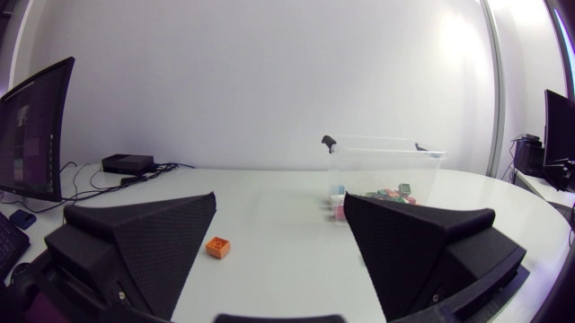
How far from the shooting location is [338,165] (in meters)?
0.380

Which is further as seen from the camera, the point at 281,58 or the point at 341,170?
the point at 281,58

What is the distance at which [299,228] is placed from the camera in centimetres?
41.0

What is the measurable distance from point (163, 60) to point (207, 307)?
878 millimetres

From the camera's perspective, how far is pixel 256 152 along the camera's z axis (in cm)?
80.5

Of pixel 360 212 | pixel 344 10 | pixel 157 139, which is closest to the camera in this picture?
pixel 360 212

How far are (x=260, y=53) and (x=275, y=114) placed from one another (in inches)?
9.73

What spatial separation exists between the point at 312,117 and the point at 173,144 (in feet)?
1.936

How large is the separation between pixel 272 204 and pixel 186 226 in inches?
18.22

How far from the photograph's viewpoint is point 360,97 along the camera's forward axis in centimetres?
76.5

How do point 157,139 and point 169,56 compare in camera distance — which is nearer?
point 169,56

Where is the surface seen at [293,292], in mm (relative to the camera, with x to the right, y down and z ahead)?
(20, 209, 238)

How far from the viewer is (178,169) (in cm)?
78.0

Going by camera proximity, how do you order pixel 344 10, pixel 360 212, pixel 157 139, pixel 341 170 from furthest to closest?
pixel 157 139, pixel 344 10, pixel 341 170, pixel 360 212

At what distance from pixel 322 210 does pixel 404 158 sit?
24.2 centimetres

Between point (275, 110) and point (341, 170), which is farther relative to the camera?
point (275, 110)

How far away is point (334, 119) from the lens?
0.782 meters

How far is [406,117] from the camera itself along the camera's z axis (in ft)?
2.568

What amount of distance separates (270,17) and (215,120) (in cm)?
47.3

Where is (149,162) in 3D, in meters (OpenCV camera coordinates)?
(-0.540, 0.069, 0.726)

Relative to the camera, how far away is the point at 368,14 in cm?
68.8

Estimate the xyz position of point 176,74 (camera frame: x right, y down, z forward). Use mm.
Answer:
(-426, -297, 734)

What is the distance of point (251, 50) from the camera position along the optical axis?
723 mm
